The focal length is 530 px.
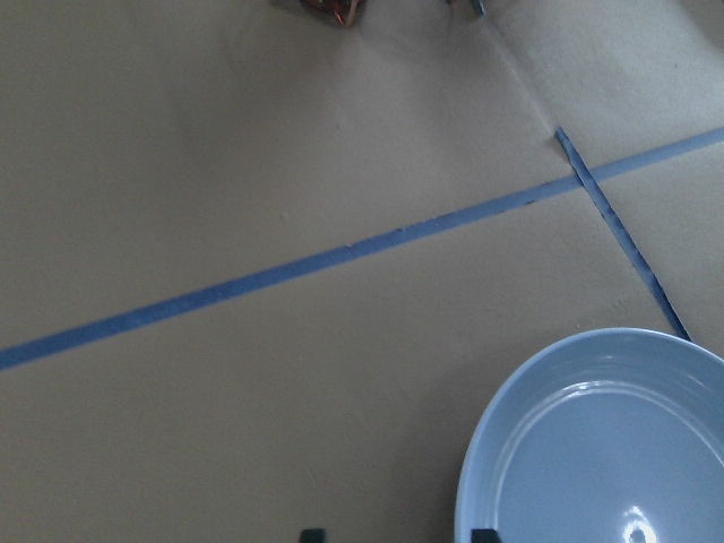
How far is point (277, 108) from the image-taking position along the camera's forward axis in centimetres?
31.6

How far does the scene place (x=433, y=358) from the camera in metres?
0.273

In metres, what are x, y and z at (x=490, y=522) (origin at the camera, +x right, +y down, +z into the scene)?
(0.058, 0.113, 0.240)

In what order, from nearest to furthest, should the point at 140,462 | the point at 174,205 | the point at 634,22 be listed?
1. the point at 140,462
2. the point at 174,205
3. the point at 634,22

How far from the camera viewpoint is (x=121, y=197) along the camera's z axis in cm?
27.7

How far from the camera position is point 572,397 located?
26.9 cm

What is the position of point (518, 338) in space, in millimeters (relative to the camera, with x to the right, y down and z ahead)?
(85, 35, 286)

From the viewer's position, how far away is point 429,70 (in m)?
0.350

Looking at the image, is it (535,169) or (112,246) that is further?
(535,169)

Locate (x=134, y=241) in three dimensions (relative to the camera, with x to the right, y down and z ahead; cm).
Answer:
(-11.7, -1.7, 26.9)

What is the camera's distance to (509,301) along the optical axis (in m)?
0.294

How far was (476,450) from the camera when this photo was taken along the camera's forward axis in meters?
0.235

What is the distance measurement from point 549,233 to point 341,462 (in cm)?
18.1

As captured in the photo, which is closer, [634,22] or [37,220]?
[37,220]

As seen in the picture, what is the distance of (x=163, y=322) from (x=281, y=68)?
0.574 ft

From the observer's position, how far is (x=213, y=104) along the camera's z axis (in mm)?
309

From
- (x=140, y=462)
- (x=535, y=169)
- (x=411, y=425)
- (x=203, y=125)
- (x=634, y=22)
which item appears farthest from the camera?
(x=634, y=22)

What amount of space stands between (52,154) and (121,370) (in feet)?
0.413

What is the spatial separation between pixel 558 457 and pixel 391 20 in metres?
0.294

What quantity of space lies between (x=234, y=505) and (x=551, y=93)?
321 millimetres

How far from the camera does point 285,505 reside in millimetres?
234

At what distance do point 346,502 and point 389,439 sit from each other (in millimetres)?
35

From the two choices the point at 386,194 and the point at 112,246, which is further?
the point at 386,194
